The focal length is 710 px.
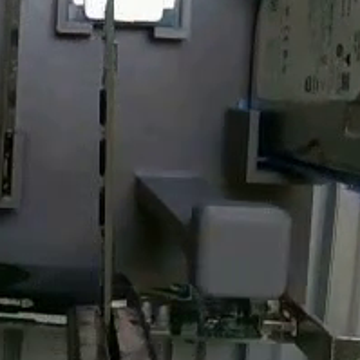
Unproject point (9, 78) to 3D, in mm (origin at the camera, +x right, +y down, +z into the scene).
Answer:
(-82, -49, 338)

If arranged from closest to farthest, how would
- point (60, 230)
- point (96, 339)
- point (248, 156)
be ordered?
point (96, 339) → point (248, 156) → point (60, 230)

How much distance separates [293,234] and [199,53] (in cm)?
10.4

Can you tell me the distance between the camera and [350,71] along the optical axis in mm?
267

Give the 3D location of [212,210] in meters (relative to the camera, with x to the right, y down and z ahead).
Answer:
(0.009, 0.009, 0.232)

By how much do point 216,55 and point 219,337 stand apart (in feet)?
0.462

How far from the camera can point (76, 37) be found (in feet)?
1.135

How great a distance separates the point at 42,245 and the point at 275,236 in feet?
0.514

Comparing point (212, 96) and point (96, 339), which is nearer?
point (96, 339)

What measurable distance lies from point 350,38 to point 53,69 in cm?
14.5

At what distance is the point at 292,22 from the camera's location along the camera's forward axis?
317 mm

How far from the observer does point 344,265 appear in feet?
1.302

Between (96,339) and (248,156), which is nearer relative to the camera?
(96,339)

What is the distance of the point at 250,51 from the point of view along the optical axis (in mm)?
367

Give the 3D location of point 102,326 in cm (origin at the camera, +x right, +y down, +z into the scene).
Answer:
(-1.5, 2.9, 14.2)

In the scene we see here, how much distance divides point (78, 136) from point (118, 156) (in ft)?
0.073

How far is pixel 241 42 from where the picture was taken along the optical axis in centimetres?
36.5

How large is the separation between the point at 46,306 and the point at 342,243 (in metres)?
0.174

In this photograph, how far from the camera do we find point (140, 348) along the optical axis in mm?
132

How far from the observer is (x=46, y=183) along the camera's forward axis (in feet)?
1.155

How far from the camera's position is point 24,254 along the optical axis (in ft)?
1.161

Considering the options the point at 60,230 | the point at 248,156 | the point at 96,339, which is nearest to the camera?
the point at 96,339
